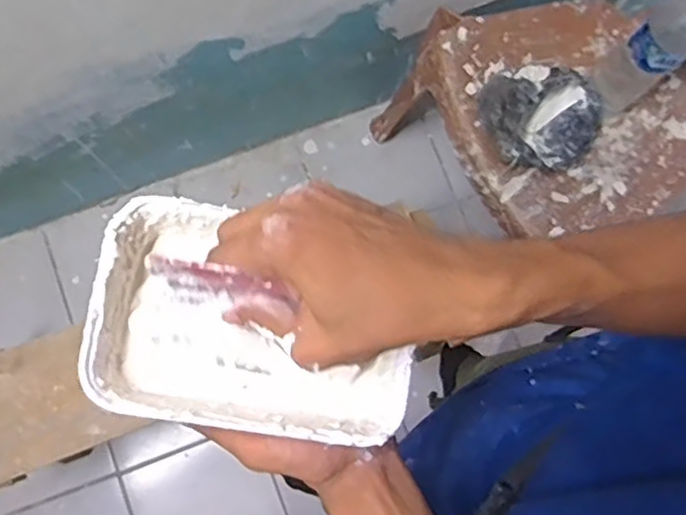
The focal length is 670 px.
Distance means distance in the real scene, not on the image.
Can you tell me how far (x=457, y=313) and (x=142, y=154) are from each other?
111.0 cm

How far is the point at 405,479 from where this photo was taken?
0.404 m

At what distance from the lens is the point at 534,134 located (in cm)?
108.8

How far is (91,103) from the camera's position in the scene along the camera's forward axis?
1056 millimetres

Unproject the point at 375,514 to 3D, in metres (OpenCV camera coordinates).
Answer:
(0.019, 0.149, 0.387)

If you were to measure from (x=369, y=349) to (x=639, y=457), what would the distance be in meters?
0.211

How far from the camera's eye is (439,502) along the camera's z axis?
0.561 meters

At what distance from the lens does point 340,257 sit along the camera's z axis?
284 millimetres

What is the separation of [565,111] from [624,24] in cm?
23.5

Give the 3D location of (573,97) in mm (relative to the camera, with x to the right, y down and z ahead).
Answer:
(382, -265, 1118)

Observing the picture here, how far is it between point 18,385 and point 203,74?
56.1 cm

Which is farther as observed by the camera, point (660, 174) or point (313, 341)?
point (660, 174)

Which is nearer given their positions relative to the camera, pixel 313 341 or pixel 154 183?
pixel 313 341

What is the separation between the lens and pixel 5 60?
868 millimetres

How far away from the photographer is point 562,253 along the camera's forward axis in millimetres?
314

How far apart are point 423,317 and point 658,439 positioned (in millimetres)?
199

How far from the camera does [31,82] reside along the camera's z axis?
938 millimetres

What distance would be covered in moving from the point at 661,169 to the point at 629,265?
93.6 cm

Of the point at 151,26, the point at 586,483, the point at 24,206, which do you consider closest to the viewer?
the point at 586,483

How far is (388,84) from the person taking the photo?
4.633 feet

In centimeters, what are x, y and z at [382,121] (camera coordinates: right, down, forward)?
(8.6, -29.8, 146.3)

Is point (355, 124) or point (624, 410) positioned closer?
point (624, 410)

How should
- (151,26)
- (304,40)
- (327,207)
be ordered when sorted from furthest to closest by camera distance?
(304,40)
(151,26)
(327,207)
